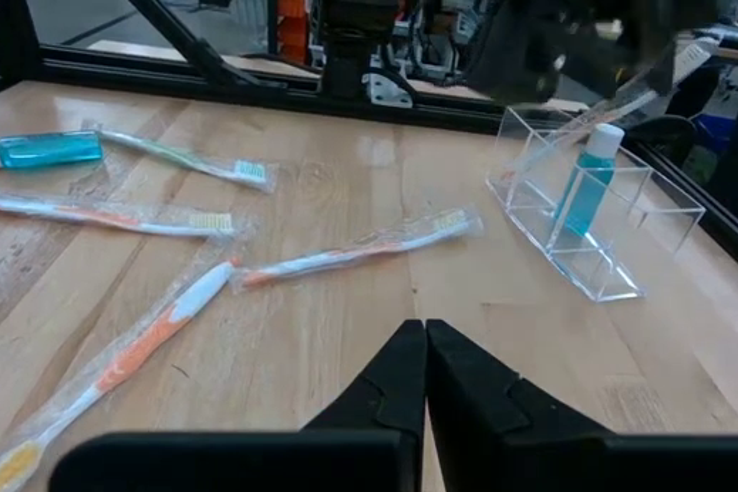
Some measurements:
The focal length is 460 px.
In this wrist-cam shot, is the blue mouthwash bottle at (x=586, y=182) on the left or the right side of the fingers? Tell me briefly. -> right
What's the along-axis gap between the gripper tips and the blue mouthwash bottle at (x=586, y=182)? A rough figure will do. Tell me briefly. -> 270 millimeters ahead.
